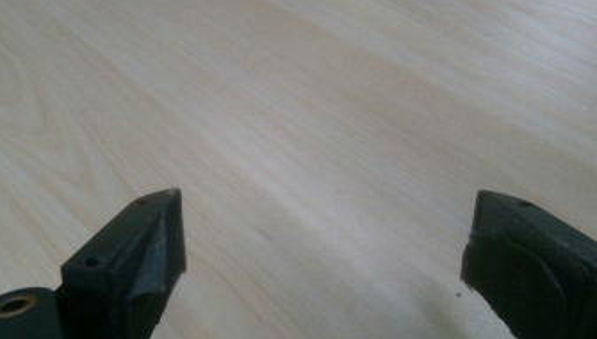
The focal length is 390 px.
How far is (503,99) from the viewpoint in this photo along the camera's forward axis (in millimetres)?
160

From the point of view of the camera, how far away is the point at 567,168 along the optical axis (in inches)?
5.60

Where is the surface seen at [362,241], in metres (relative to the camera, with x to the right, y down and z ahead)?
(0.023, 0.026, 0.137)

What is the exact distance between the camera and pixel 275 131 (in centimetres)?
16.5

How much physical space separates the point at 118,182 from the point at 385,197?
0.110 meters

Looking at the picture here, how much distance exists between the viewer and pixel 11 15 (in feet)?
0.760

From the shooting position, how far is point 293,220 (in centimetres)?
14.4

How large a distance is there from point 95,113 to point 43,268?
0.246 feet

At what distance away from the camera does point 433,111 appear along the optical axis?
0.161 metres

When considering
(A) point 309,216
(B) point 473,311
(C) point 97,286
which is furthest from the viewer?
(A) point 309,216

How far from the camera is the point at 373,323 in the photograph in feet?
0.404

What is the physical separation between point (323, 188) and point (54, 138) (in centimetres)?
12.9

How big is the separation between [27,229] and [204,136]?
0.082 metres

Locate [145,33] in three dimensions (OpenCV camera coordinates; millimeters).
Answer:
(-82, -73, 208)

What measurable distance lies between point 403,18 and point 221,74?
91 mm

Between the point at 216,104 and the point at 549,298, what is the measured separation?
14.5 cm

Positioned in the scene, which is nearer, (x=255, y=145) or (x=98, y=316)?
(x=98, y=316)

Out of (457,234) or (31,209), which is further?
(31,209)

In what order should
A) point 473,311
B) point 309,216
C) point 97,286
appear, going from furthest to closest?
1. point 309,216
2. point 473,311
3. point 97,286

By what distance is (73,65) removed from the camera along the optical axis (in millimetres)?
202

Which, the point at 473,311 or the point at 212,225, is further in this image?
the point at 212,225

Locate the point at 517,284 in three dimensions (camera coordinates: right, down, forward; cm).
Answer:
(4.4, 2.3, 7.8)

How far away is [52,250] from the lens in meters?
0.150
